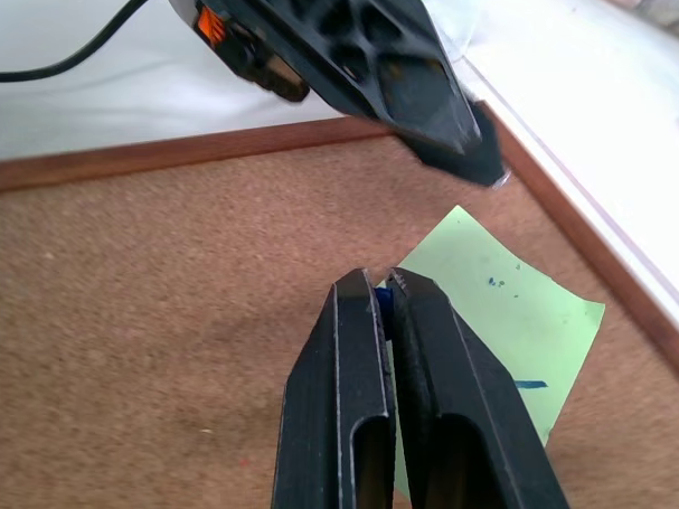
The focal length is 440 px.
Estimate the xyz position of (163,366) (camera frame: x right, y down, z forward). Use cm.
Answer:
(-6.2, 4.0, 15.4)

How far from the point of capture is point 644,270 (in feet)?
0.703

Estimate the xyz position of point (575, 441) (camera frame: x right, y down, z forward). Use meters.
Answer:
(0.085, 0.067, 0.155)

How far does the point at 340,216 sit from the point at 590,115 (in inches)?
8.11

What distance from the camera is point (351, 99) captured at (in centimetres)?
10.6

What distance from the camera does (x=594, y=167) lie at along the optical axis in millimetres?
259

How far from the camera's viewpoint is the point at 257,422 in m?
0.145

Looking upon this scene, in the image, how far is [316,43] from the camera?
0.104 m

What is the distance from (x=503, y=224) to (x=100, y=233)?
18.7 cm

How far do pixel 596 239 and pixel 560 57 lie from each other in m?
0.202

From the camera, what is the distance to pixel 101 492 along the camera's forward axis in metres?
0.128

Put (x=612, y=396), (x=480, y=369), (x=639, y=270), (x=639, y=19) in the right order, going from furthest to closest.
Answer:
(x=639, y=19), (x=639, y=270), (x=612, y=396), (x=480, y=369)

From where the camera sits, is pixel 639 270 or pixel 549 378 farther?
pixel 639 270

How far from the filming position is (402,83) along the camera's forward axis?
0.105 m

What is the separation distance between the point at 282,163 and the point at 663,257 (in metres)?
0.201

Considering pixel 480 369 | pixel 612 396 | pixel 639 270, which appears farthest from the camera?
pixel 639 270

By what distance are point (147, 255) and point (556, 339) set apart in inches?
6.85

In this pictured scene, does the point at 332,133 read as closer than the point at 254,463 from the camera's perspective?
No

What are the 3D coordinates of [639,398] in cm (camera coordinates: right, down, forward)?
(11.6, 5.6, 16.7)

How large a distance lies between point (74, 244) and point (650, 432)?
0.239 m

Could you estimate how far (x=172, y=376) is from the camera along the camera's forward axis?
0.152 m

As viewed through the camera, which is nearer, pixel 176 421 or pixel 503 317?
pixel 176 421

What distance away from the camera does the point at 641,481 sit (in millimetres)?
149
